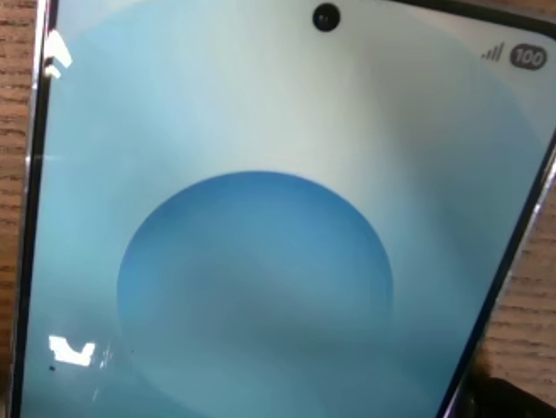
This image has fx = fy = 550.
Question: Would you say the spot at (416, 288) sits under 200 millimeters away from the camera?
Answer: Yes.

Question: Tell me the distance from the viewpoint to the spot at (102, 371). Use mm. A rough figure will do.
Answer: 89 millimeters.

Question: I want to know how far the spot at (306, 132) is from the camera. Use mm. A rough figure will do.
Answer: 79 millimeters.

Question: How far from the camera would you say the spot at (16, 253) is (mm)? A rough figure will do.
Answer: 83 millimeters.

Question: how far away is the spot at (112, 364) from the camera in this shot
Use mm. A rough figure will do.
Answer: 88 millimeters.

